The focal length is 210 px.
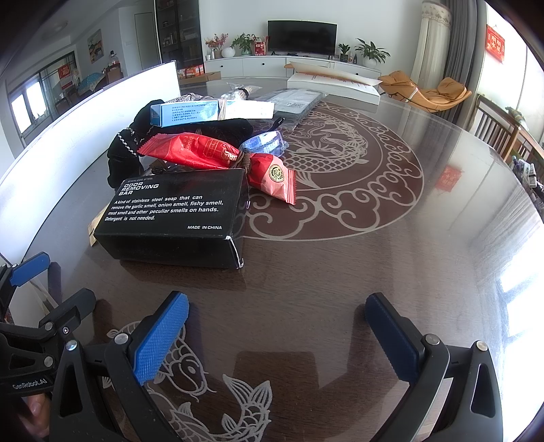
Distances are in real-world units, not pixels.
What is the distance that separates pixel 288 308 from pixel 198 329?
0.170 feet

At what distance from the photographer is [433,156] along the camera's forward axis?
0.737ft

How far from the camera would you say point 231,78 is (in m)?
2.27

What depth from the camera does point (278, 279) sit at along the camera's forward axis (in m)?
0.12

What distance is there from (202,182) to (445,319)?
186 mm

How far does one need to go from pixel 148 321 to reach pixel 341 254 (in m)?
0.12

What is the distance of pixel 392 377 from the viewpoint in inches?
3.20

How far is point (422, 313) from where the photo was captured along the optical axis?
102 mm

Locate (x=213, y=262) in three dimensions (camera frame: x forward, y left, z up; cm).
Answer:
(11.5, 3.5, -1.7)

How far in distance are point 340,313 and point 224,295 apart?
0.07m

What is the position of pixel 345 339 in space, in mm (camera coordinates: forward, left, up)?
(98, -38, -58)

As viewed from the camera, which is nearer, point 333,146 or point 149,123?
point 149,123

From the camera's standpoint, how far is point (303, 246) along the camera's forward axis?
0.14 meters

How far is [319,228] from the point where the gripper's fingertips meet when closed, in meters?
0.05

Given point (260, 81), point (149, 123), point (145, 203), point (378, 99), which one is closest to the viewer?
point (145, 203)

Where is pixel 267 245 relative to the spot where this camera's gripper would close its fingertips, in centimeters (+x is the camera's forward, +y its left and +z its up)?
(0.6, 0.6, 2.8)

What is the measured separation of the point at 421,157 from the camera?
0.22 metres

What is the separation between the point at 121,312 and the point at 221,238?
90mm

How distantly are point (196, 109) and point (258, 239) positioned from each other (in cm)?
13.6

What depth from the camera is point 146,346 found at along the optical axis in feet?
0.20

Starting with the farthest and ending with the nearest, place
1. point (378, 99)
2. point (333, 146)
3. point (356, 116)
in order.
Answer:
point (378, 99)
point (356, 116)
point (333, 146)

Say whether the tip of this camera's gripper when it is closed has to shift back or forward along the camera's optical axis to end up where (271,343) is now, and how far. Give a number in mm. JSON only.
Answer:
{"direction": "back", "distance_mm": 31}

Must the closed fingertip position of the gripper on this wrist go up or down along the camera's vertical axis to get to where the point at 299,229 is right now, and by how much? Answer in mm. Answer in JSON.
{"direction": "up", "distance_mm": 39}

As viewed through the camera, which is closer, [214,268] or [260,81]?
[214,268]

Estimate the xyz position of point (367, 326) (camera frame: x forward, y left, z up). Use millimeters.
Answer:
(102, -52, -53)

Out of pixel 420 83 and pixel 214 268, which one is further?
pixel 420 83

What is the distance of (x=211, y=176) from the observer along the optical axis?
0.13 m
